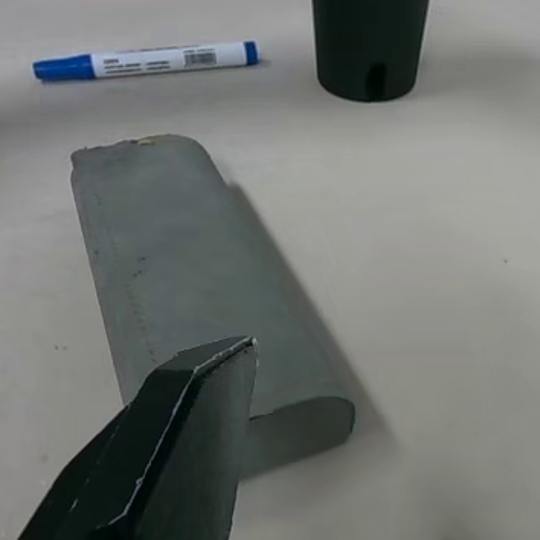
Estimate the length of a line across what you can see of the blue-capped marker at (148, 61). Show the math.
Actual size: about 12.7 cm
Edges: (34, 71), (257, 52)
Apparent size = sqrt((257 - 34)^2 + (71 - 52)^2) = 224 px
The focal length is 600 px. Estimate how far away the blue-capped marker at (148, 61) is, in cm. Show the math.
Depth = focal length * actual size / apparent size = 600 * 12.7 / 224 = 34.0 cm
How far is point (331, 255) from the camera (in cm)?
24.2
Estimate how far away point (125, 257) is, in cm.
19.5
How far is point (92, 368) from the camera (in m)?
0.20
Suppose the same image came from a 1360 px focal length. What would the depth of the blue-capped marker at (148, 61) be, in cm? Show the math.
Depth = focal length * actual size / apparent size = 1360 * 12.7 / 224 = 77.1 cm
